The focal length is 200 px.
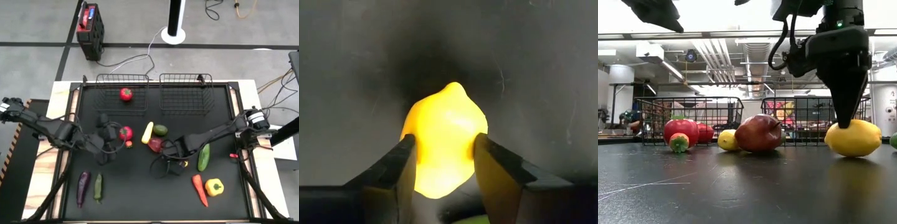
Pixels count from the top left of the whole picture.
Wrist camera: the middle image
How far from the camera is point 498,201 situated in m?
0.077

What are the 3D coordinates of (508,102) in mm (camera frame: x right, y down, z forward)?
(43, -7, 152)

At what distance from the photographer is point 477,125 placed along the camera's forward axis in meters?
0.106

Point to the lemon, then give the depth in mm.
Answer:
(445, 148), 102 mm

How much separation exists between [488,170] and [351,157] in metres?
0.120

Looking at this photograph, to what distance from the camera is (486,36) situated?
0.449 ft

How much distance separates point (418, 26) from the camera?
0.131m

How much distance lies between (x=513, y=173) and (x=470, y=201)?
124 millimetres

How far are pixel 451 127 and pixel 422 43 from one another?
0.067 meters

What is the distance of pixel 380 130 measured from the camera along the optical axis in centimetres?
15.1

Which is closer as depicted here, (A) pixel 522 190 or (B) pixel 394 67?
(A) pixel 522 190

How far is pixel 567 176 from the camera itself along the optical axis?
17.7cm

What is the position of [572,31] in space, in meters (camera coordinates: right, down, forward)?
(0.082, -0.054, 0.141)

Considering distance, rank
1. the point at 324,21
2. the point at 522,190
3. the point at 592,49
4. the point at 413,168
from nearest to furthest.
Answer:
the point at 522,190 < the point at 413,168 < the point at 324,21 < the point at 592,49

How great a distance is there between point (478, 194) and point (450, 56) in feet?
0.384

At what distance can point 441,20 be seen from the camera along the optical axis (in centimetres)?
13.1

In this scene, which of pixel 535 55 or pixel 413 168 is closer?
pixel 413 168

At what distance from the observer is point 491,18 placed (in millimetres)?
134
